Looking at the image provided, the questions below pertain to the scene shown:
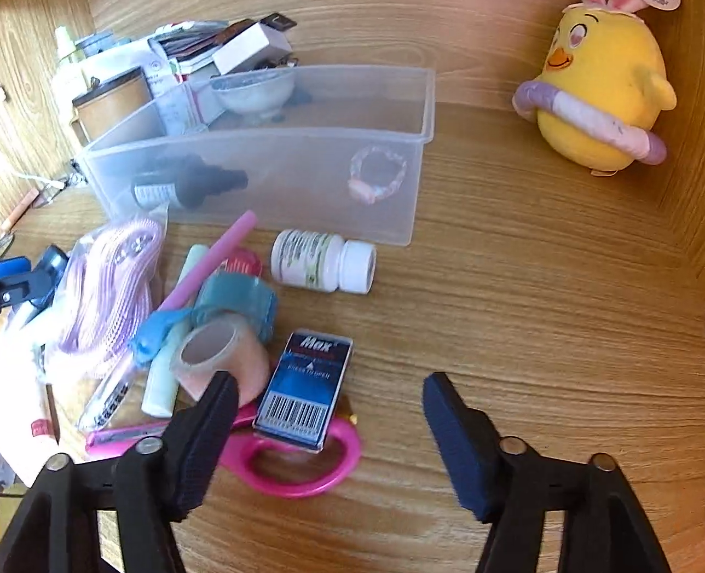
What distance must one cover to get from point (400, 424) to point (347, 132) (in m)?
0.133

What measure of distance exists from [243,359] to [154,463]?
64mm

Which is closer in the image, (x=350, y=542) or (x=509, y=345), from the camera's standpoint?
(x=350, y=542)

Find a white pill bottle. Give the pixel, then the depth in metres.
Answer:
[322, 262], 0.160 metres

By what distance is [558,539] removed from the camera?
89 mm

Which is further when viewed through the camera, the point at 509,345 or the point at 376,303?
the point at 376,303

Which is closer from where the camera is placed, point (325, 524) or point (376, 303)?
point (325, 524)

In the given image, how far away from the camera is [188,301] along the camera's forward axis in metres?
0.151

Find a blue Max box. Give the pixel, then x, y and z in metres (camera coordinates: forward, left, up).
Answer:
(305,386), at (0.128, 0.018, -0.039)

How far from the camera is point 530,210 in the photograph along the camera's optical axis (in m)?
0.222

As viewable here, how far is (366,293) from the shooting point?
167 millimetres

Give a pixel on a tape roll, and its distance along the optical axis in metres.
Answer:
(220, 353), 0.119 metres

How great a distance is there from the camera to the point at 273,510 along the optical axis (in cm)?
10.8

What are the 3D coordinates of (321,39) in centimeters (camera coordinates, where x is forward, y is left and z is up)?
(34.0, 3.3, 30.9)

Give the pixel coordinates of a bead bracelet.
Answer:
[376, 180]

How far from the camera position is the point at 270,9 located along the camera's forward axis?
31.4 cm

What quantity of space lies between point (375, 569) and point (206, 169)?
22.0 cm

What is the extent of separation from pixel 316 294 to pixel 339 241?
3.3 cm

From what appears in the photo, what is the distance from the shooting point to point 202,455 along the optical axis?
2.83 inches

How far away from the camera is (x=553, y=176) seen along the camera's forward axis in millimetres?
256

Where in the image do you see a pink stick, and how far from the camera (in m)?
[212,260], 0.160 m

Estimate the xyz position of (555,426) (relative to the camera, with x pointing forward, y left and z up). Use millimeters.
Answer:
(123, -92, -61)

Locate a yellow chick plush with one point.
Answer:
(604, 96)
